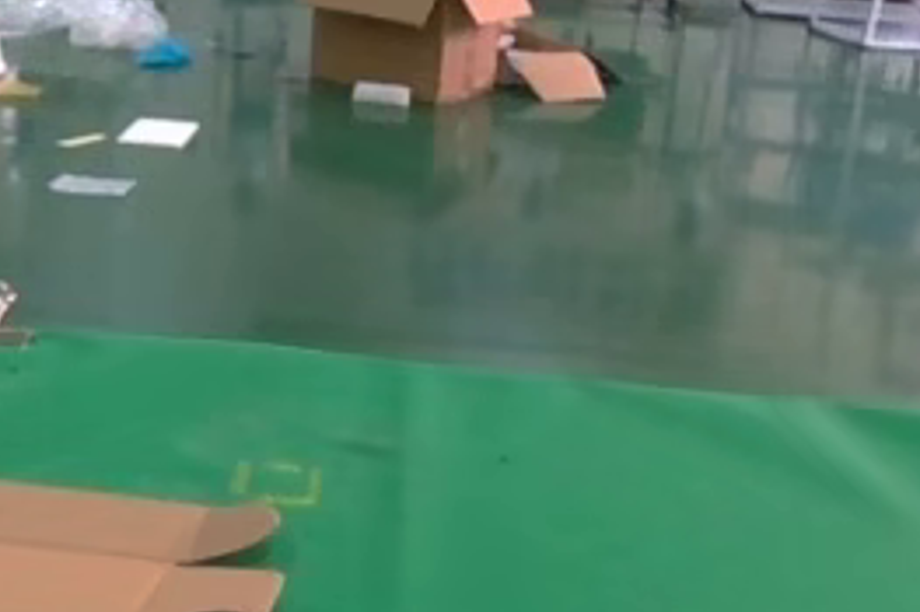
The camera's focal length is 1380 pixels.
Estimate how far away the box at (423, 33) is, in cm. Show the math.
Physical span ~ 55.7 cm
Opposite edges: (316, 25), (497, 39)
Span in pixels = sqrt((497 - 316)**2 + (39 - 25)**2) = 182 px
Distance from the camera = focal length * physical span / span in pixels = 1380 * 55.7 / 182 = 422.3 cm
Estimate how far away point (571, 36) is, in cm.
491.8
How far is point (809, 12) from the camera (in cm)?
525.4
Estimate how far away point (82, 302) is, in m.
2.750
